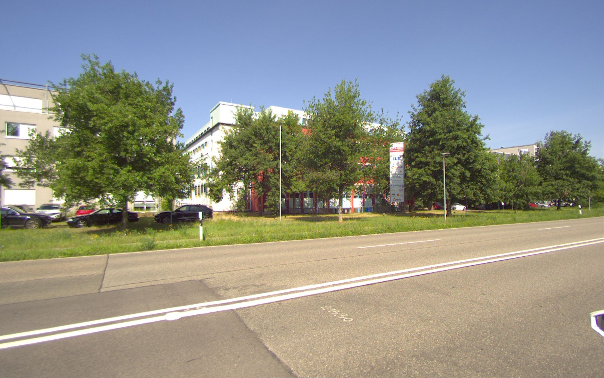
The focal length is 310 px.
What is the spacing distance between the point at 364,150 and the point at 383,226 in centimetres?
963

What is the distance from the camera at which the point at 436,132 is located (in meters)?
30.3

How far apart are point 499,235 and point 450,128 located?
68.8ft

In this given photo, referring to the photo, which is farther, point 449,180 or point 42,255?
point 449,180

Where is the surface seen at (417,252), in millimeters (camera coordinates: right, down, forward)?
(2912, 1504, 7946)

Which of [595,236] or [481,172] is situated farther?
[481,172]

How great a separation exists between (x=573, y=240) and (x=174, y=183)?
1784 cm

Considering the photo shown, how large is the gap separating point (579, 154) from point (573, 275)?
5349 centimetres

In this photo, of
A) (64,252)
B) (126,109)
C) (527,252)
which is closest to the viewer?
(527,252)

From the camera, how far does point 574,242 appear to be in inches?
372

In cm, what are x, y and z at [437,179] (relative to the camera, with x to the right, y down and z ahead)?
(1306, -110, 3029)

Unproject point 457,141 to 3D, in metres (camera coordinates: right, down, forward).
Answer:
(14.37, -4.44, 29.07)

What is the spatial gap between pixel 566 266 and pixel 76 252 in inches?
472

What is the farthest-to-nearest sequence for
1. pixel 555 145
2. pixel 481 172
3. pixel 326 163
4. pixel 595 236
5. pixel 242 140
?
1. pixel 555 145
2. pixel 242 140
3. pixel 481 172
4. pixel 326 163
5. pixel 595 236

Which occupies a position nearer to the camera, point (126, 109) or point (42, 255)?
point (42, 255)

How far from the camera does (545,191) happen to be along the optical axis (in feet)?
153

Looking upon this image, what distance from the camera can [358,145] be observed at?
23630 millimetres

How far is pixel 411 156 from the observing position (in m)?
33.2

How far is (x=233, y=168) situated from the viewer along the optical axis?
3397 centimetres

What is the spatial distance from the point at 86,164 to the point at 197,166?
8.32 meters

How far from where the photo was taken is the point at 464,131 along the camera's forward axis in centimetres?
2985

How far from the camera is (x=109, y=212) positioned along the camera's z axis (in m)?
23.2

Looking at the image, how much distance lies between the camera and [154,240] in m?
10.4
